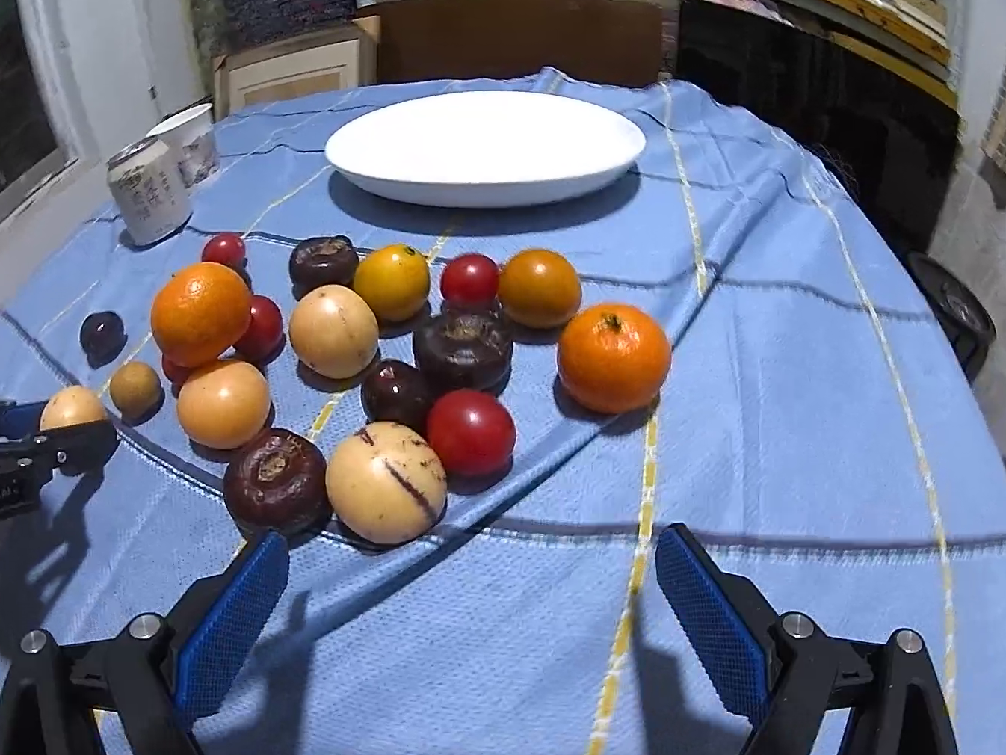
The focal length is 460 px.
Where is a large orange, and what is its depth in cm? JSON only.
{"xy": [613, 351], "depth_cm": 16.0}
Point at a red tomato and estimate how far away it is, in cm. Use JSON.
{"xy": [468, 428], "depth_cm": 15.3}
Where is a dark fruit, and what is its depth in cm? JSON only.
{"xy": [273, 486], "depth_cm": 14.7}
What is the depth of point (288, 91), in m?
1.169
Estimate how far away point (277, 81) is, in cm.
114.9
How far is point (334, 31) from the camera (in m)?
1.040
